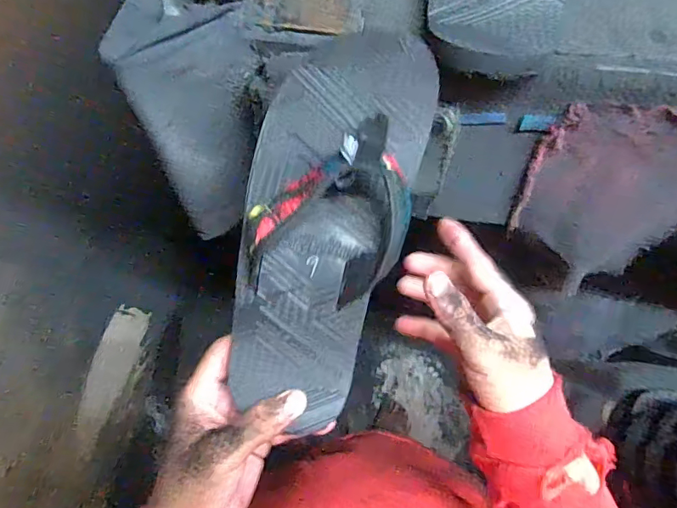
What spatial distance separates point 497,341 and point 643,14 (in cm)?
25.3

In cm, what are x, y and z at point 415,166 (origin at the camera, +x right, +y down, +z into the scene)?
(5.3, -6.1, 32.7)

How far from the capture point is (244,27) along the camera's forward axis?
13.24 inches

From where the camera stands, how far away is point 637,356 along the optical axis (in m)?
0.906

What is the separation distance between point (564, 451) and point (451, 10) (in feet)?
0.943

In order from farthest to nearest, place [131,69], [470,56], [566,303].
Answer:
1. [566,303]
2. [131,69]
3. [470,56]

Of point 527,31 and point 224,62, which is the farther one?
point 224,62

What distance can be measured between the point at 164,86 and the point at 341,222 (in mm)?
174

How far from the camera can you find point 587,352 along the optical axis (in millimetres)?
922

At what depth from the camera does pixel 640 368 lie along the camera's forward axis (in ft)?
2.805

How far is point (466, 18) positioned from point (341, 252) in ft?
0.563

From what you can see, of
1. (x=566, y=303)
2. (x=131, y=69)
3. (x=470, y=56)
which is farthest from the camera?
(x=566, y=303)

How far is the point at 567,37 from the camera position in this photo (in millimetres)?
317

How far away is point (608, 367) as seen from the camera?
895 millimetres

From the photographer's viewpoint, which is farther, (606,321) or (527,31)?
(606,321)

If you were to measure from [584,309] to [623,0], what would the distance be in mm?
685

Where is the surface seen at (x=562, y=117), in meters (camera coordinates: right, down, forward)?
(0.159, -0.097, 0.335)

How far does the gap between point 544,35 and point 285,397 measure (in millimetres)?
289

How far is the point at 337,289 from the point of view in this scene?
31.1 centimetres

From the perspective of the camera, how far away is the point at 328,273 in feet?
1.019

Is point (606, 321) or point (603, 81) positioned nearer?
point (603, 81)

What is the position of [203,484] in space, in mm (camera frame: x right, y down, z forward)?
(-83, 141, 289)

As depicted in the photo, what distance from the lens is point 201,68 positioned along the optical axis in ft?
1.149
